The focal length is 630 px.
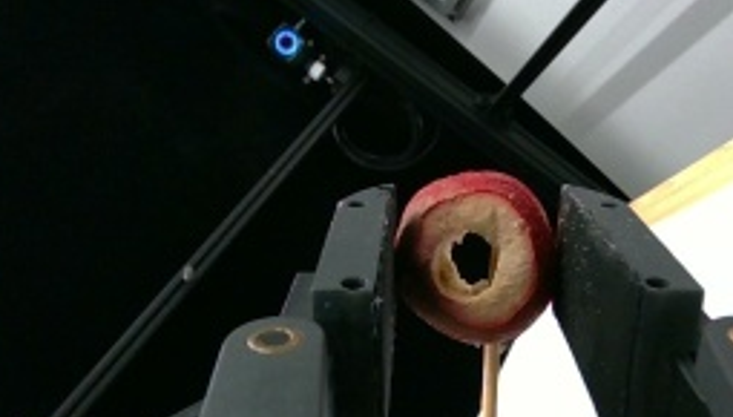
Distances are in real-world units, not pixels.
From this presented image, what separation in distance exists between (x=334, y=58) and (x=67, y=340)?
80.2cm

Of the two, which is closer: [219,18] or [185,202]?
[185,202]

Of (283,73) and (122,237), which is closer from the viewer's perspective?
(122,237)

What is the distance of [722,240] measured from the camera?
0.359m

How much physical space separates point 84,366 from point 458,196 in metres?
1.212

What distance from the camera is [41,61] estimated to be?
1.289m

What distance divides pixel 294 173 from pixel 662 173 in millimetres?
965

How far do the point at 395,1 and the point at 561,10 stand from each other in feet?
1.332

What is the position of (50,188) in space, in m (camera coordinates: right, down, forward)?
(-0.588, -0.038, 1.230)

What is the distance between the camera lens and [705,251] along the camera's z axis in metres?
0.370

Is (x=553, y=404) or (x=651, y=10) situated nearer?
(x=553, y=404)

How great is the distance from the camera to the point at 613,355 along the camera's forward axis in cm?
7.9

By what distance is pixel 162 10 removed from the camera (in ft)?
4.587

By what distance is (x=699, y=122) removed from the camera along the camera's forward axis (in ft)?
4.719

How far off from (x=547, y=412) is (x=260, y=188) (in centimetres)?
97.7

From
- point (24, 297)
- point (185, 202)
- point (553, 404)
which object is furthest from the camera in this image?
point (185, 202)

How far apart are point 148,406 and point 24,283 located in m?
0.312

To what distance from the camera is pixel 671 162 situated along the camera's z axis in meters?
1.556

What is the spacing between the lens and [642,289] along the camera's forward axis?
0.071 meters

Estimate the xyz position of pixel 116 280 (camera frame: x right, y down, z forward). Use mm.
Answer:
(-462, 134, 1216)

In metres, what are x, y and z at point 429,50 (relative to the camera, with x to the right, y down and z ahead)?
(0.159, -0.389, 1.524)

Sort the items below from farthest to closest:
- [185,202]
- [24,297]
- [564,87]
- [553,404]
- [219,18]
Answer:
[564,87] → [219,18] → [185,202] → [24,297] → [553,404]

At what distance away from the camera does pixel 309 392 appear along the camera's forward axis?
63mm
